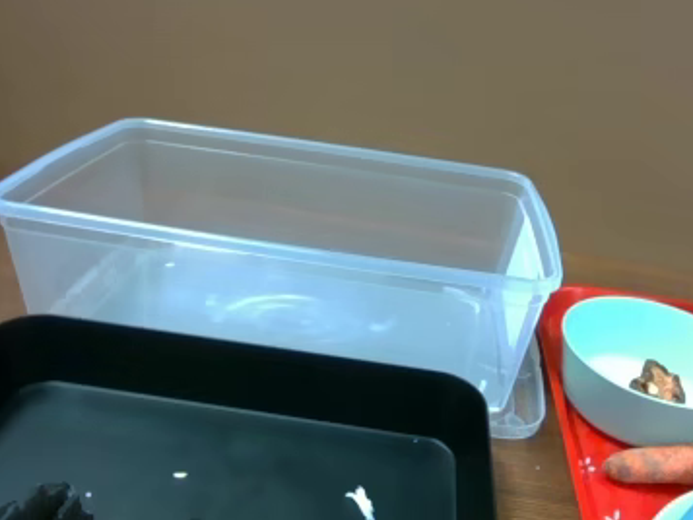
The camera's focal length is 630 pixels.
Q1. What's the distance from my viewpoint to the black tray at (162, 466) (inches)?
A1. 13

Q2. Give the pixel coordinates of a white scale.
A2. not in frame

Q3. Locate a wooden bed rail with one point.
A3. wooden bed rail not found

